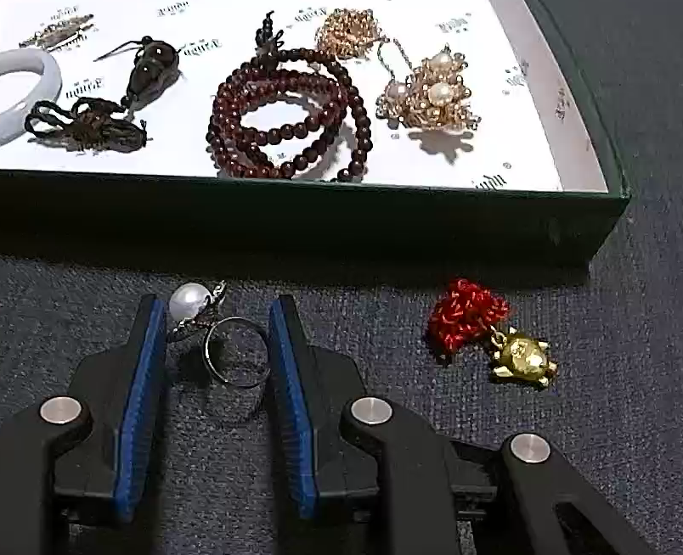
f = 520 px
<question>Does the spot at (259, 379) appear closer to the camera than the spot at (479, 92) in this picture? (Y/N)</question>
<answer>Y</answer>
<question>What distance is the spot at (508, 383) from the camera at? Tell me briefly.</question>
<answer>Around 143 millimeters.</answer>
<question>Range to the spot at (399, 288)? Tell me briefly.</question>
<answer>The spot at (399, 288) sits about 158 millimeters away.</answer>
